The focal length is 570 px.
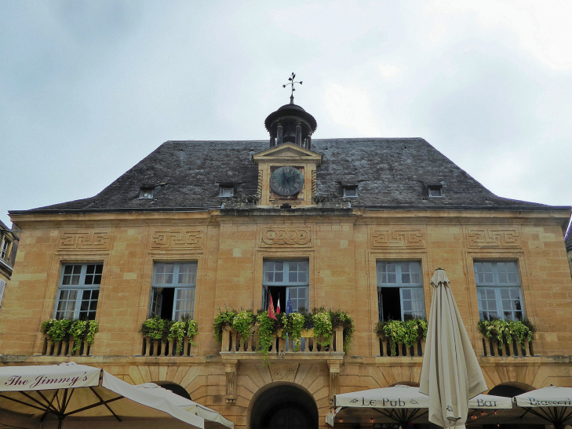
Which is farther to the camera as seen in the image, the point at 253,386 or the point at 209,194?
the point at 209,194

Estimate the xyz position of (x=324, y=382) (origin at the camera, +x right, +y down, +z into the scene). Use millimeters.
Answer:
(889, 3882, 13102)

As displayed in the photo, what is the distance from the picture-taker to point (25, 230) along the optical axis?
15.3 metres

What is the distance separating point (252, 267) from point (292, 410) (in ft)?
13.1

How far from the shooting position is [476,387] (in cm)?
765

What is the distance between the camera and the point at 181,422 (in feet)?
33.0

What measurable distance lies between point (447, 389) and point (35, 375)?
219 inches

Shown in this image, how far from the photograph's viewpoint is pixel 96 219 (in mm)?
15200

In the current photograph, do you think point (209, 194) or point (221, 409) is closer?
point (221, 409)

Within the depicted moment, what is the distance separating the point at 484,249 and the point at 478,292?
1115 millimetres

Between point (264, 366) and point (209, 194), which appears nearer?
point (264, 366)

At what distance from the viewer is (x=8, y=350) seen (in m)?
13.9

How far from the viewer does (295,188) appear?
15.4 meters

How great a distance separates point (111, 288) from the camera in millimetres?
14513

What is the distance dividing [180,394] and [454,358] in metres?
8.63

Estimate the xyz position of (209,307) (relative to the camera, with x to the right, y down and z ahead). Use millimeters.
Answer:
(-1901, 2312, 14155)

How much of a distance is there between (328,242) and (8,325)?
829 centimetres

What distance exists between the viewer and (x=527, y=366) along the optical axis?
43.4ft

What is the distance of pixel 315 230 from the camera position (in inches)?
579

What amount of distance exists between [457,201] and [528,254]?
2.31 metres

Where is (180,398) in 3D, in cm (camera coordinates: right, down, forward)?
(-191, 334, 1032)
